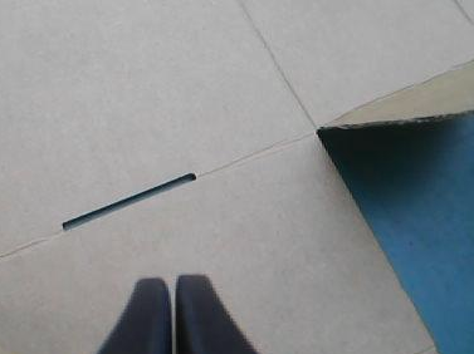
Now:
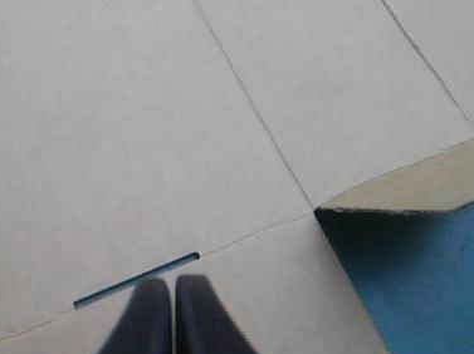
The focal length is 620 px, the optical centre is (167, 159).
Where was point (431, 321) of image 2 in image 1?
[440, 243]
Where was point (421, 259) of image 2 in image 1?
[430, 179]
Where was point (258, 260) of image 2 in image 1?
[258, 181]
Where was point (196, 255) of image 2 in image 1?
[192, 176]
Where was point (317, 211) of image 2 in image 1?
[320, 131]
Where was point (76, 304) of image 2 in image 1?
[65, 225]
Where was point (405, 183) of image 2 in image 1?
[415, 96]
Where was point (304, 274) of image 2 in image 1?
[307, 195]
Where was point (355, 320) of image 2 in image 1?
[360, 242]
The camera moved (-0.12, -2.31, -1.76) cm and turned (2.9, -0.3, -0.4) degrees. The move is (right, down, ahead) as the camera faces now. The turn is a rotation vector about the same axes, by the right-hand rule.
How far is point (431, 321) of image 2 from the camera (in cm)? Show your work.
In image 1: (440, 243)
Lens distortion: small
Without the rotation = (440, 243) rotated by (-2.9, 0.3, 0.4) degrees = (445, 277)
Disparity in y = 277 - 321 = -44 px
Pixels from centre = 277 - 159 = 118 px
Depth = (focal length * move down - pixels from centre * move ahead) / disparity = (620 * (-2.31) - 118 * (-1.76)) / (-44) = (-1432.2 - (-207.68)) / (-44) = -1224.52 / (-44) = 27.8 cm
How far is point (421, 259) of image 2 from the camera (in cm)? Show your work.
In image 1: (430, 179)
Lens distortion: small
Without the rotation = (430, 179) rotated by (-2.9, 0.3, 0.4) degrees = (434, 212)
Disparity in y = 212 - 259 = -47 px
Pixels from centre = 212 - 159 = 53 px
Depth = (focal length * move down - pixels from centre * move ahead) / disparity = (620 * (-2.31) - 53 * (-1.76)) / (-47) = (-1432.2 - (-93.28)) / (-47) = -1338.92 / (-47) = 28.5 cm
